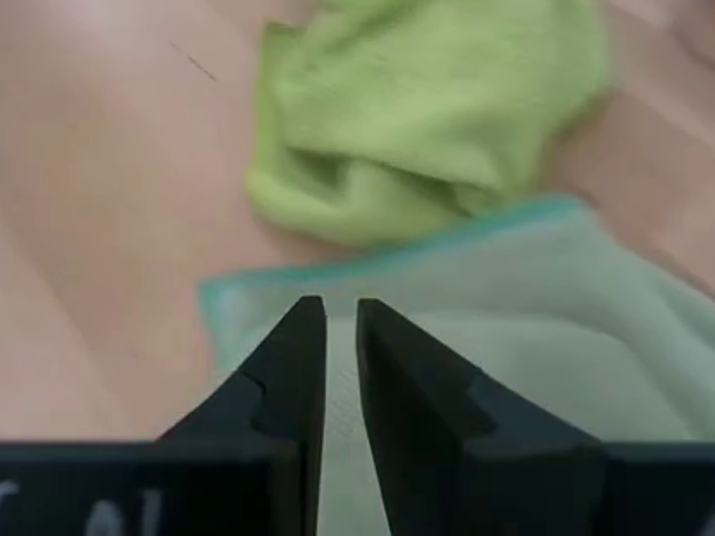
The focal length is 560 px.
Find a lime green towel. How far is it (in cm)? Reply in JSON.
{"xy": [419, 93], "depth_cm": 19.8}
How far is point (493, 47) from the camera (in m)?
0.20
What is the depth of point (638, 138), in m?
0.23
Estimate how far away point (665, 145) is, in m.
0.23
